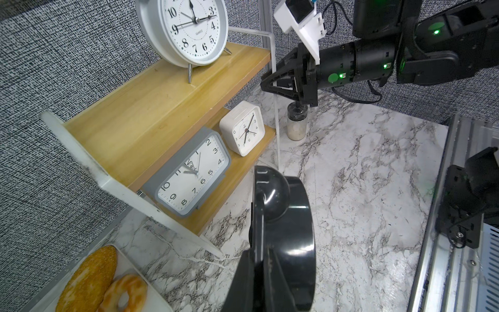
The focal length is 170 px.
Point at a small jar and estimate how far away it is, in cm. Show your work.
Pixel: (297, 131)
Endpoints: (287, 120), (307, 121)
Span in the image = √((307 − 287)² + (121 − 120)²) = 20 px
Real span ≈ 6.2 cm
Depth = focal length × real span ÷ span in the image = 170 × 6.2 ÷ 20 = 52.7 cm
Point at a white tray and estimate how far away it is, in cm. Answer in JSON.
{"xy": [125, 265], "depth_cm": 44.4}
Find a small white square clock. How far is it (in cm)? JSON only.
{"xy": [241, 125], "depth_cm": 34.6}
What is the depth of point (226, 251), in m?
0.44
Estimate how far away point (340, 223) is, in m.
0.44
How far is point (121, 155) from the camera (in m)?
0.20
